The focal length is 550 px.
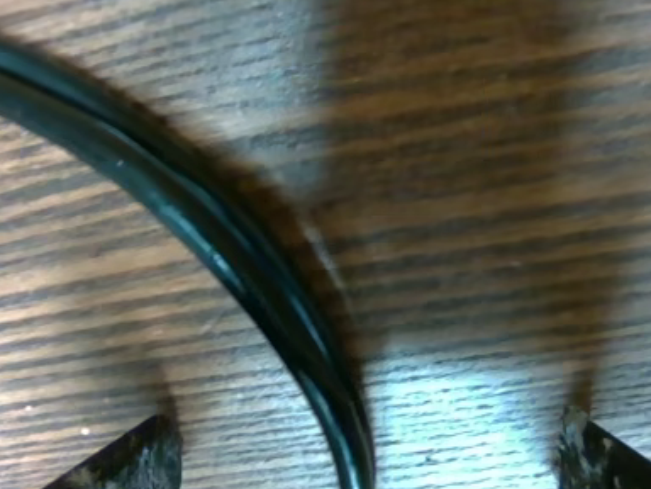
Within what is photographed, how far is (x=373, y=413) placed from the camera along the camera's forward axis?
0.306 feet

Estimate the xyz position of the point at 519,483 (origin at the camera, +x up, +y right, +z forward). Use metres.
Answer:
(-0.043, 0.035, 0.096)

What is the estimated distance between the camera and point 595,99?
2.68 inches

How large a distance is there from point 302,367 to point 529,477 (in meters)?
0.047

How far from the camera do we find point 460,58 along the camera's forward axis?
6.8 centimetres

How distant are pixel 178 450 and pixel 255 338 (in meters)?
0.028

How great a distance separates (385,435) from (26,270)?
64 millimetres

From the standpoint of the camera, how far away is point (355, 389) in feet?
0.298

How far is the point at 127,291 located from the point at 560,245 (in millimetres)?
66

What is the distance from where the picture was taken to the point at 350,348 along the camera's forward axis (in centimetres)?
8.8

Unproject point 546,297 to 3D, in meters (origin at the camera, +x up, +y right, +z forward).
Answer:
(-0.008, 0.033, 0.080)

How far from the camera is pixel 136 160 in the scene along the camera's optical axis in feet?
0.254

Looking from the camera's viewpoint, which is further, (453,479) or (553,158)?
(453,479)

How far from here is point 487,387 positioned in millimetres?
88

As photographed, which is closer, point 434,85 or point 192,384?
point 434,85

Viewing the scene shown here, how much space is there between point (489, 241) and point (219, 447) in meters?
0.060

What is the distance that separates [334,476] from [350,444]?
0.011m

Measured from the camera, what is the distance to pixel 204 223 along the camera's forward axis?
7.9 centimetres

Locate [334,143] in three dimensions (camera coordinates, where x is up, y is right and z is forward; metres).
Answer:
(0.014, 0.001, 0.075)

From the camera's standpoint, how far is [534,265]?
0.257 feet
